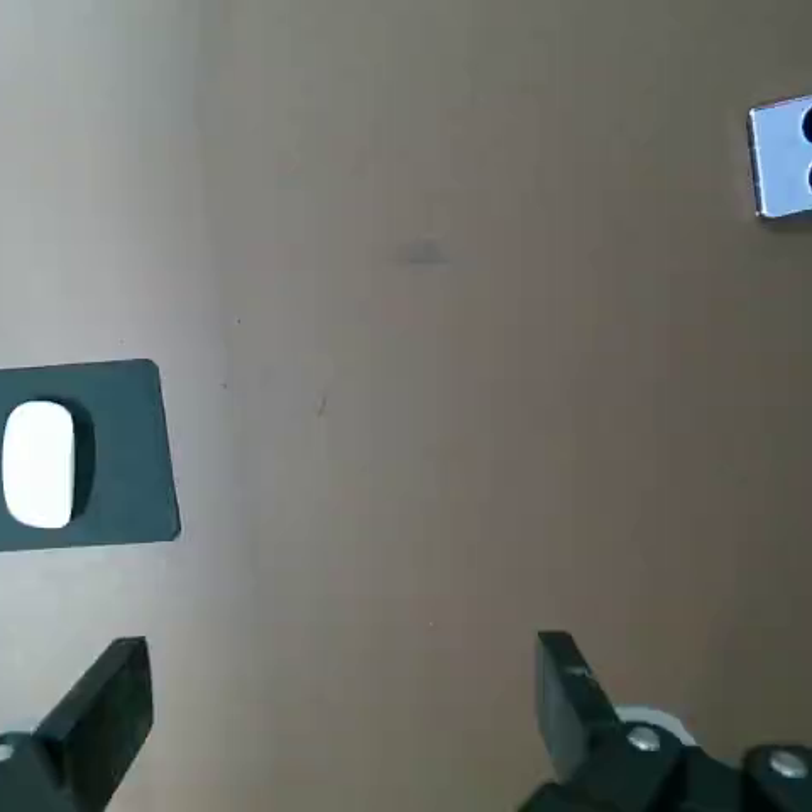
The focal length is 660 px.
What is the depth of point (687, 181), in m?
0.529
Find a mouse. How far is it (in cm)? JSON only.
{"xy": [38, 435], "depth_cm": 55.3}
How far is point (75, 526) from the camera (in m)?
0.588
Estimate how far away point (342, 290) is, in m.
0.549
